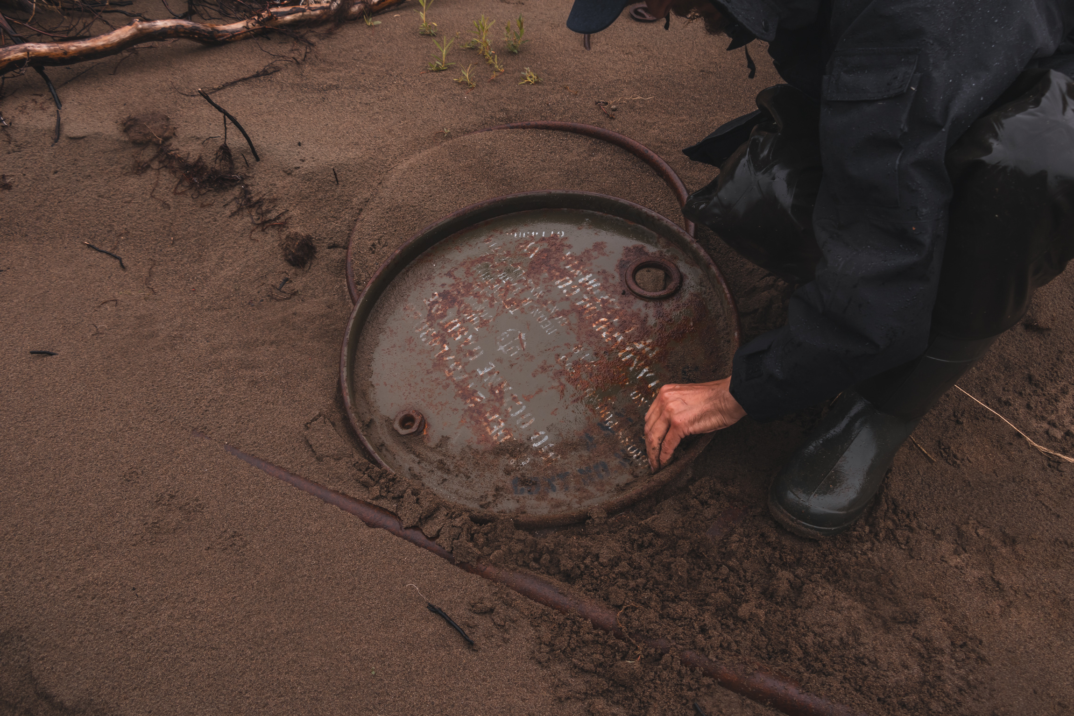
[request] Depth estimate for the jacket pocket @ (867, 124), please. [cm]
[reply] approximately 72 cm
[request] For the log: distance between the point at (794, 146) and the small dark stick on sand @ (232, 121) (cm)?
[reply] approximately 106 cm
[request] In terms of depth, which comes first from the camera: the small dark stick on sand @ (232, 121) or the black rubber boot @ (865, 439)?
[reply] the black rubber boot
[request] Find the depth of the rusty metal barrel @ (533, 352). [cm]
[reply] approximately 107 cm
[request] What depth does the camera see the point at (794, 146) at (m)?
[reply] approximately 0.91 m
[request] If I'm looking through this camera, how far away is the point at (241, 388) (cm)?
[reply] approximately 110 cm
